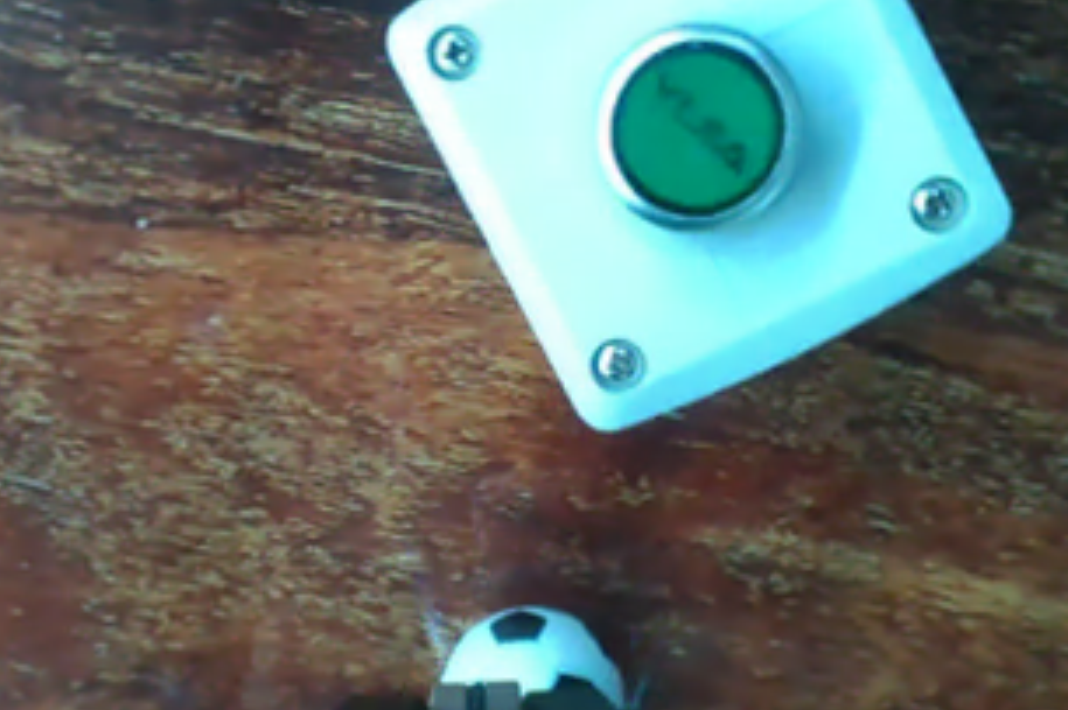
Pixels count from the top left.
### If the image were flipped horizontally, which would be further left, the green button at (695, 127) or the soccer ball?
The green button.

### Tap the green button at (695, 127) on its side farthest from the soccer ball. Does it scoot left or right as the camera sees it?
Left.

